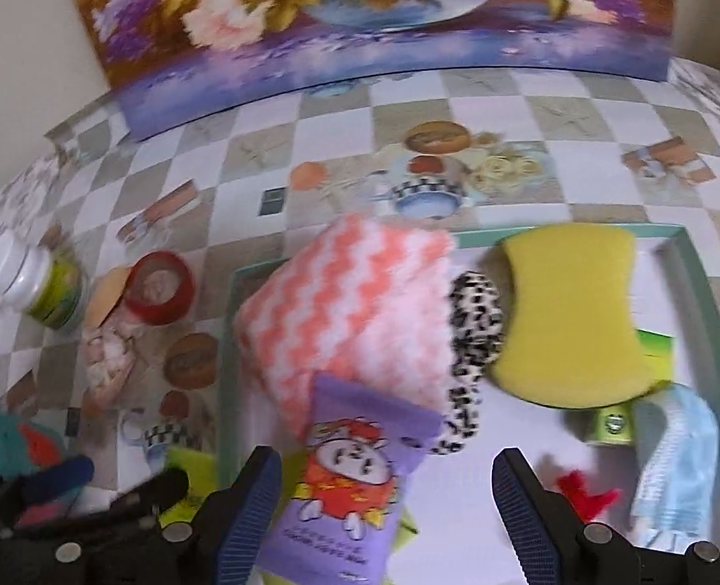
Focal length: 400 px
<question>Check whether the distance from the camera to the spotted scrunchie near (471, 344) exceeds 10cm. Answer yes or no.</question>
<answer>Yes.</answer>
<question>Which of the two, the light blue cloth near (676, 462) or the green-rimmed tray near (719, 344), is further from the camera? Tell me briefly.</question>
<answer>The more distant is the green-rimmed tray.</answer>
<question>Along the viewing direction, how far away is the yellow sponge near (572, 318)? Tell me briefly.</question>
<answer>It's about 17.4cm away.</answer>
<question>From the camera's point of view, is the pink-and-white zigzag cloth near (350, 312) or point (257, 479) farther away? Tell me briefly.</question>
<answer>The pink-and-white zigzag cloth near (350, 312), by depth.</answer>
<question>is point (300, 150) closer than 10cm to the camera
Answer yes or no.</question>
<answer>No.</answer>
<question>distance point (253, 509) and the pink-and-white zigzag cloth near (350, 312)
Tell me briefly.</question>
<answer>9.4cm</answer>
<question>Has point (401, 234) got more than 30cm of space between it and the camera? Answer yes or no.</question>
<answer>No.</answer>
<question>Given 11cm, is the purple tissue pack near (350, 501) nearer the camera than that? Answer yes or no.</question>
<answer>No.</answer>
